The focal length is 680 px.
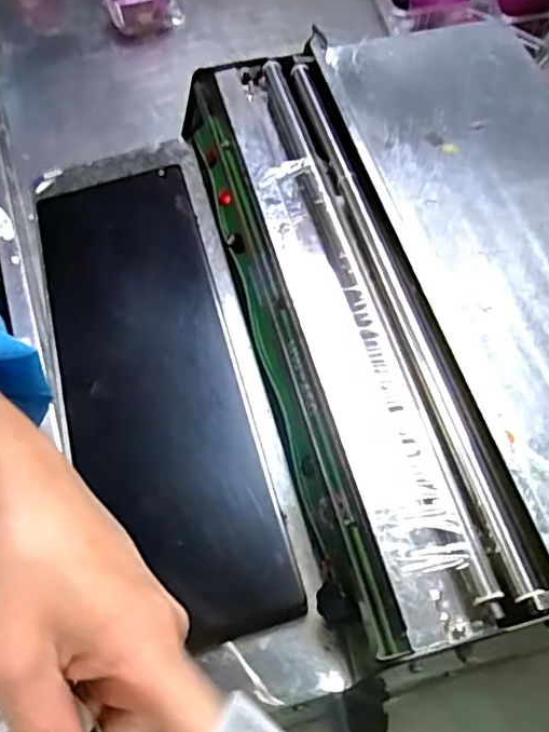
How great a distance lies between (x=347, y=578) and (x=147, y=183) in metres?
0.370

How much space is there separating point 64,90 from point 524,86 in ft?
1.778

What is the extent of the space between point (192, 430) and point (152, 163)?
27.8cm

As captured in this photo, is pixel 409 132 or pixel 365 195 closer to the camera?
pixel 365 195

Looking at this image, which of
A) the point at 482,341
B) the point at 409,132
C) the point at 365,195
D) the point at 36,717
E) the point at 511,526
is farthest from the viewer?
the point at 409,132

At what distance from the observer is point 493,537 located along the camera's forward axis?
1.182ft

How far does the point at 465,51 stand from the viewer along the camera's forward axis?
0.578 meters

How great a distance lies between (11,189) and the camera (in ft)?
2.407

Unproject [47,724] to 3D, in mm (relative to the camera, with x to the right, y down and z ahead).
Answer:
(-69, 111, 201)

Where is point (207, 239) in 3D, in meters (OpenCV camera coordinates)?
(-0.052, -0.098, 0.552)

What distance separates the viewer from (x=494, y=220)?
0.485 meters

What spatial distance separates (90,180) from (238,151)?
0.158 metres

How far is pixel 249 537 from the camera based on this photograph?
42.1cm

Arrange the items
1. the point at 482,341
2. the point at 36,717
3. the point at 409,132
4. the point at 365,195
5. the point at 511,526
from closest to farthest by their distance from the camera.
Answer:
the point at 36,717 → the point at 511,526 → the point at 482,341 → the point at 365,195 → the point at 409,132

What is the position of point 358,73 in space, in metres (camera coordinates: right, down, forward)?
(0.071, -0.237, 0.578)

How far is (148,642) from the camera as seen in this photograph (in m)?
0.204

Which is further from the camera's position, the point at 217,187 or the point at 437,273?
the point at 217,187

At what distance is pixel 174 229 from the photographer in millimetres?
551

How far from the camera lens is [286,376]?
0.461 meters

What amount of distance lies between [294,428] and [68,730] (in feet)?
0.874

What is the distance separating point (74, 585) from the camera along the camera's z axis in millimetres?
210

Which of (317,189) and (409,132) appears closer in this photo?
(317,189)

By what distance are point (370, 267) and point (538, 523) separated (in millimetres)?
202
